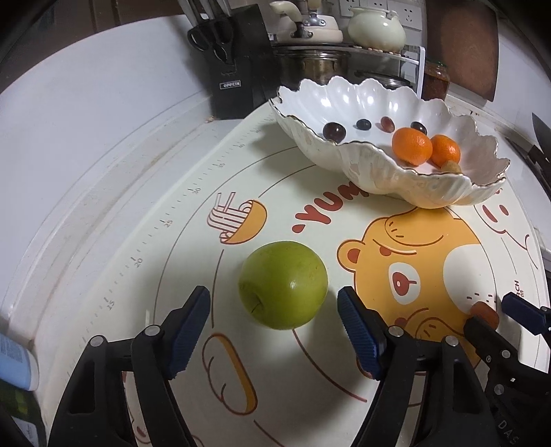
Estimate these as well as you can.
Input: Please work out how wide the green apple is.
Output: Around 4.6cm across.
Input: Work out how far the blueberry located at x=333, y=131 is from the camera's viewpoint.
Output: It's about 21.9cm away.
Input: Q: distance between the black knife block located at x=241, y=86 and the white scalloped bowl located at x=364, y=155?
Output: They're about 29.7cm apart.
